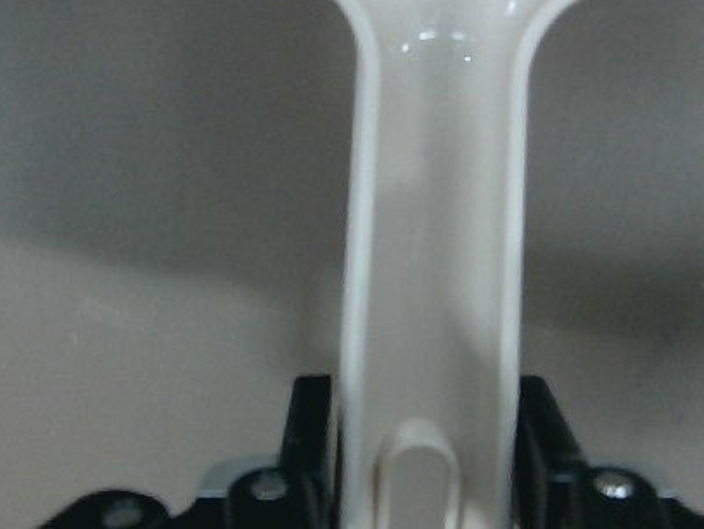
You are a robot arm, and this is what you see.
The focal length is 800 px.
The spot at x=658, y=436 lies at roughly 0.221m from the camera.
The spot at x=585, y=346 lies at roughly 0.217m from the camera.
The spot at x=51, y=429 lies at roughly 0.221m from the camera.
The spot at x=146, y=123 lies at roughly 0.208m from the camera.
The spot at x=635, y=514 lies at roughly 0.100m from the camera.
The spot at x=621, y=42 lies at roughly 0.205m from the camera.
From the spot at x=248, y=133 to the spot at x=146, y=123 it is 0.027m.
